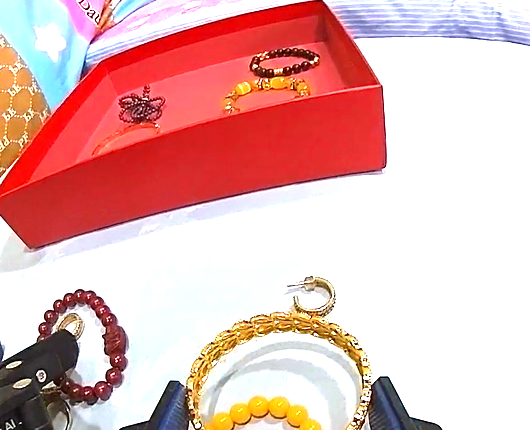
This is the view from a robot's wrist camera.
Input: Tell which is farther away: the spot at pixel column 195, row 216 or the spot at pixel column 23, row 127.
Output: the spot at pixel column 23, row 127
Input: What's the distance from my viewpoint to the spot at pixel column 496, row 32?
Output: 34.7 centimeters
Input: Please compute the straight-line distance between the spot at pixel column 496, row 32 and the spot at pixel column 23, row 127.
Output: 53.6 centimeters
